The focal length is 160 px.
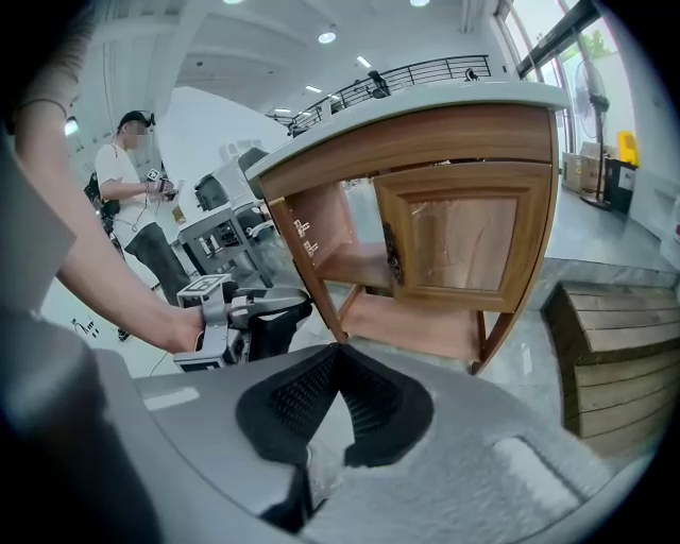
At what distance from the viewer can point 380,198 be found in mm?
251

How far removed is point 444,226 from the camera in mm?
230

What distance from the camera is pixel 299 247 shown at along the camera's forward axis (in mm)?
452

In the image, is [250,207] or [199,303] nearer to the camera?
[199,303]

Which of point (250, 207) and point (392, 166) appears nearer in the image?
point (392, 166)

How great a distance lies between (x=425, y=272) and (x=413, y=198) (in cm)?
14.7

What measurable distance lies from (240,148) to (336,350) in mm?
4130

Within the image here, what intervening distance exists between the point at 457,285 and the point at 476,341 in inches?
14.08

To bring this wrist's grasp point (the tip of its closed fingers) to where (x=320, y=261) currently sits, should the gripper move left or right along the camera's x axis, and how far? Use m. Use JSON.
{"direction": "left", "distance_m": 0.060}

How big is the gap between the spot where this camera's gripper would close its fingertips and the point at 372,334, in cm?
55.0

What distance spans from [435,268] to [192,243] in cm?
125.7

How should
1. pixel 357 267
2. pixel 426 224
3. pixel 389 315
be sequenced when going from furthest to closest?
pixel 389 315
pixel 357 267
pixel 426 224

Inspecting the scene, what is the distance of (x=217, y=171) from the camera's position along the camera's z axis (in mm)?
1242

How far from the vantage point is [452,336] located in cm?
47.6

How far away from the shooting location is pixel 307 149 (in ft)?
0.819

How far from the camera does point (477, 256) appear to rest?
226 mm

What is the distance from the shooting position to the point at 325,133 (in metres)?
0.208

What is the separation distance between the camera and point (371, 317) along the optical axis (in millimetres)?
664

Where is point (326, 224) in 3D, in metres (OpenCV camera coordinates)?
(-0.047, -0.160, 0.566)

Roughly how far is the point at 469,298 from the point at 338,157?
1.185 feet

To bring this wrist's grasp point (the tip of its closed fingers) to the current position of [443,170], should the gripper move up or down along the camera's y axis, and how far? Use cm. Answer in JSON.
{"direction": "up", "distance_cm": 19.0}

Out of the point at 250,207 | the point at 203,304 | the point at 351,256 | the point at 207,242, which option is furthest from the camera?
the point at 250,207

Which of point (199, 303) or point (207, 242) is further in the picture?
point (207, 242)

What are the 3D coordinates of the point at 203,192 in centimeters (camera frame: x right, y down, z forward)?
(-187.7, -105.1, 169.5)

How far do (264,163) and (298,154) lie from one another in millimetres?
87

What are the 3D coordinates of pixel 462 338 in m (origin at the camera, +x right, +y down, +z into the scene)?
(0.429, 0.242, 0.454)

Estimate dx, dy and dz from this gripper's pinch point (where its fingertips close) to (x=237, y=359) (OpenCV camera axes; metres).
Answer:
(-0.114, 0.055, 0.050)
